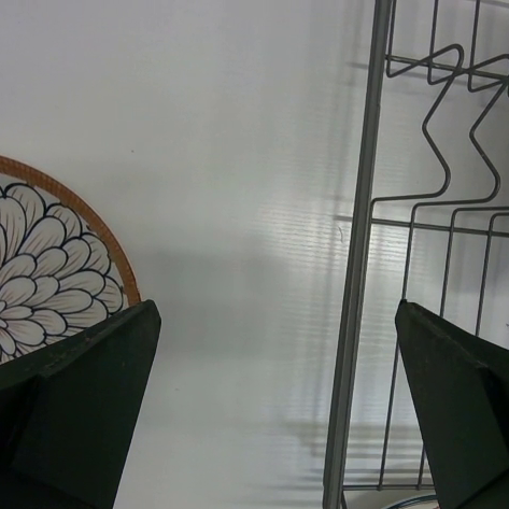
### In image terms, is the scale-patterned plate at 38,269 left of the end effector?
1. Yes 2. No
1

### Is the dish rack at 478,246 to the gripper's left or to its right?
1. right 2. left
1

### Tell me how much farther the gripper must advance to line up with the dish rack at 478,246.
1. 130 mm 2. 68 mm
1

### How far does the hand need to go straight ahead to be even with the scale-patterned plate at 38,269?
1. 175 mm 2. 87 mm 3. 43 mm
2

